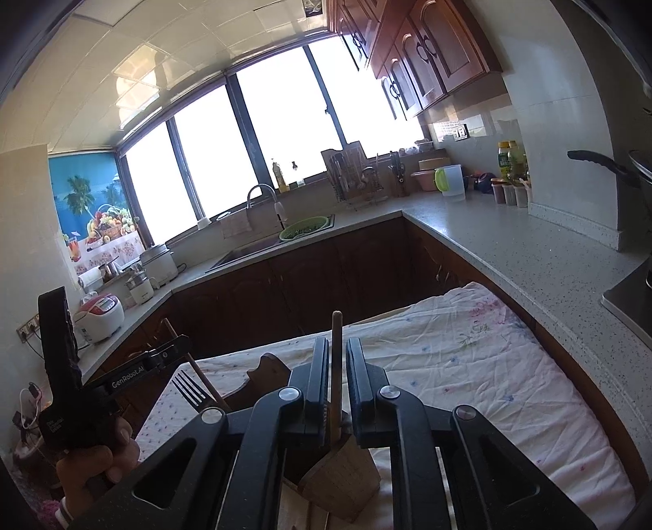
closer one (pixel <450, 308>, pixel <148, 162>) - Pixel <450, 308>.
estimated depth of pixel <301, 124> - 5 ft.
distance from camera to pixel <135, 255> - 6 ft.
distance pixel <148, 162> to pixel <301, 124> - 5 ft.
